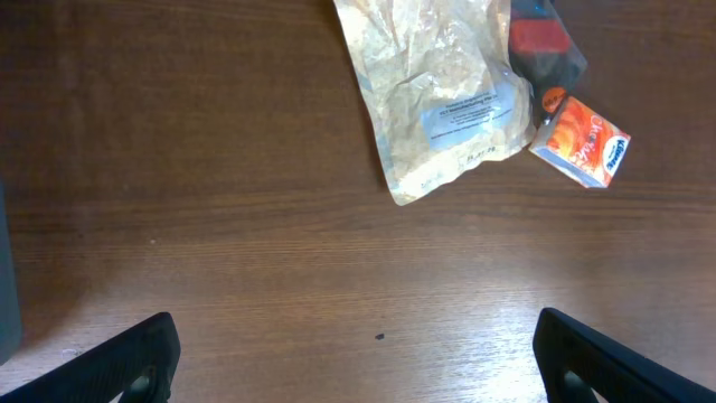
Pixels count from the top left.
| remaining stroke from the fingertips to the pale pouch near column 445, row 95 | 22.2 cm |
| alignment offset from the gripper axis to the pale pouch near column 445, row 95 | 6.8 cm right and 2.2 cm up |
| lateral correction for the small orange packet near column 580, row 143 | 19.0 cm right |
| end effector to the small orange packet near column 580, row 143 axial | 23.0 cm |
